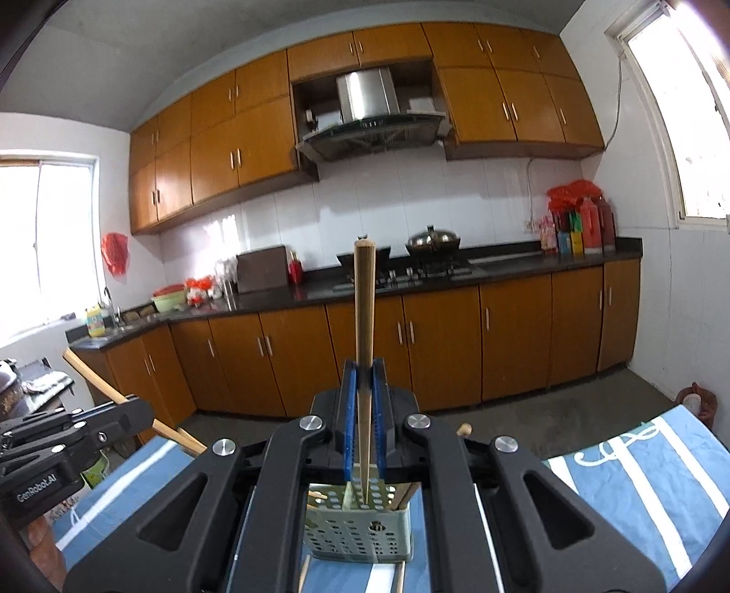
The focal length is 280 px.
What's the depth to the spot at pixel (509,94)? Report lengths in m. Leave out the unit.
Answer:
1.21
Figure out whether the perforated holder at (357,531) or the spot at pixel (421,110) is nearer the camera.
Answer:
perforated holder at (357,531)
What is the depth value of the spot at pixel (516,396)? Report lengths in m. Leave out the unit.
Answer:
1.42
